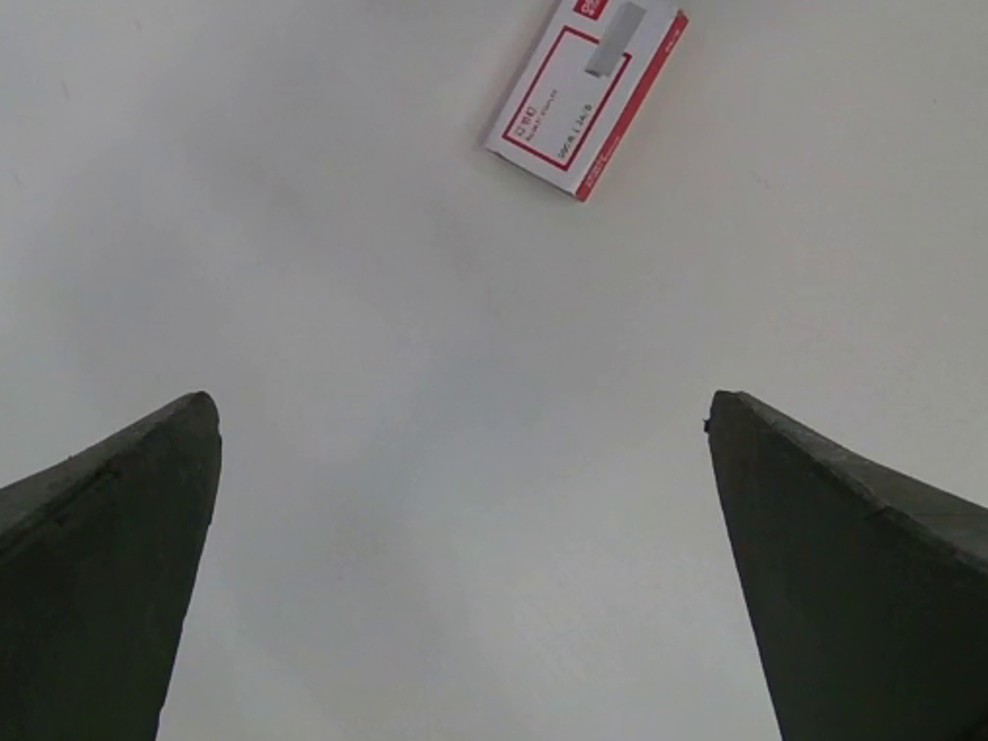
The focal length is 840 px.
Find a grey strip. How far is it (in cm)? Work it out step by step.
Pixel: (603, 65)
Edge pixels: (595, 75), (637, 5)
Span in pixels = √((637 − 595)² + (75 − 5)²) = 82 px
Actual span ≈ 2.6 cm
Depth = focal length × actual span ÷ span in pixels = 840 × 2.6 ÷ 82 = 26.6 cm
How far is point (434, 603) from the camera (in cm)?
29.6
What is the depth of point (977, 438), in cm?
24.0
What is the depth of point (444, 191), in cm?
30.3
